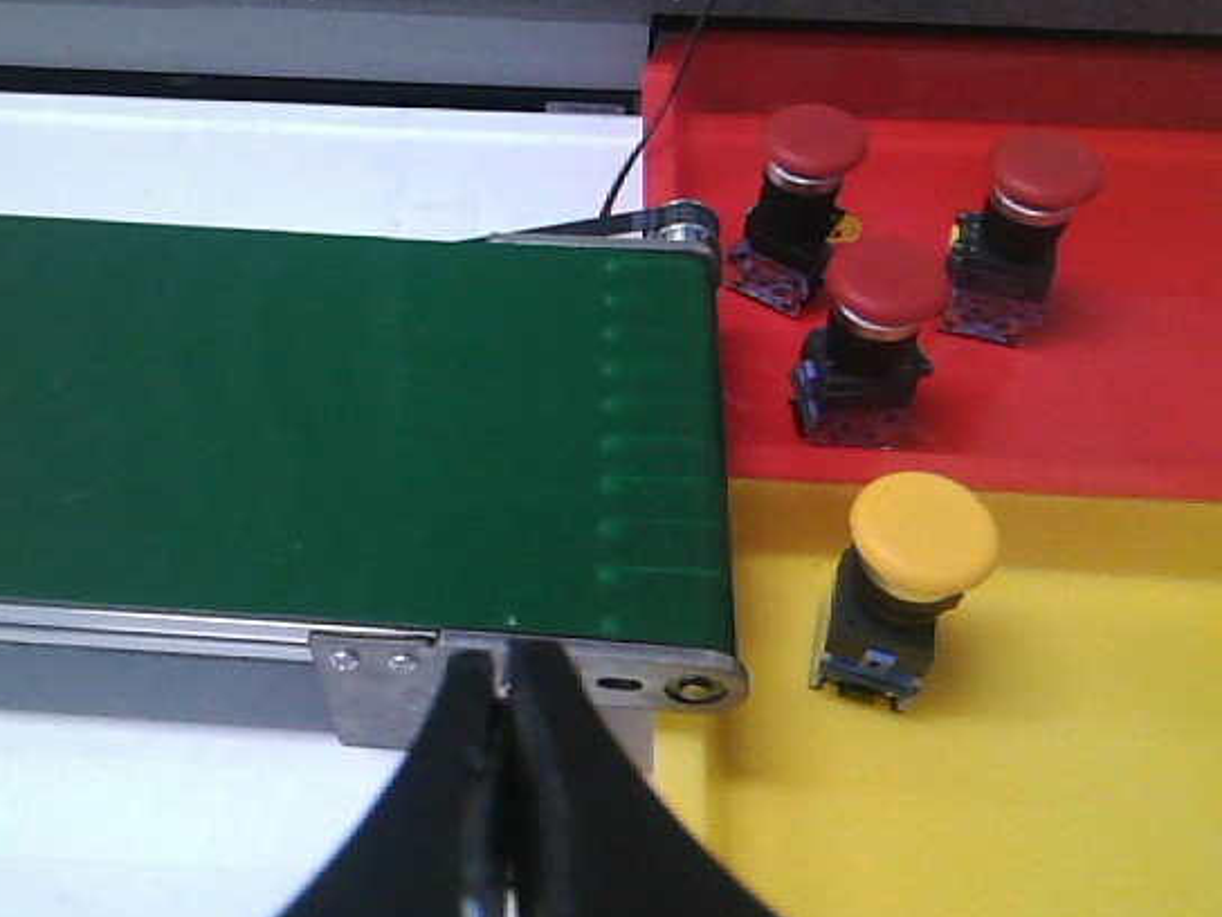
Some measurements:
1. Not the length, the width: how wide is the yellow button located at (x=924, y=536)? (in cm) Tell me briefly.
It measures about 3.7 centimeters.
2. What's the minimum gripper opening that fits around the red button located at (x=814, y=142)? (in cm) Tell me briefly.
Something like 3.6 centimeters.
